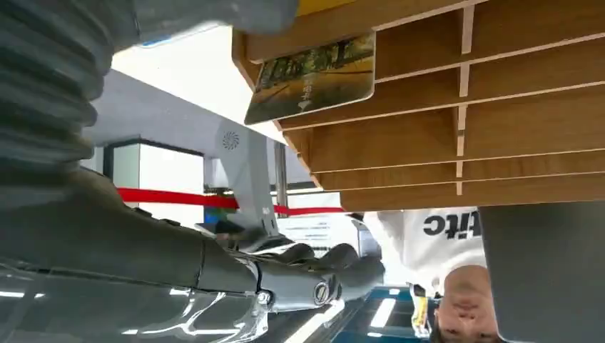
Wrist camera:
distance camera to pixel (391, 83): 0.17 m.
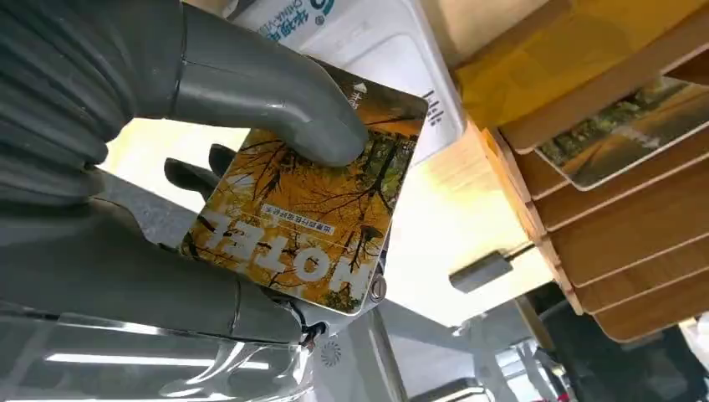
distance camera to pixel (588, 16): 0.18 m.
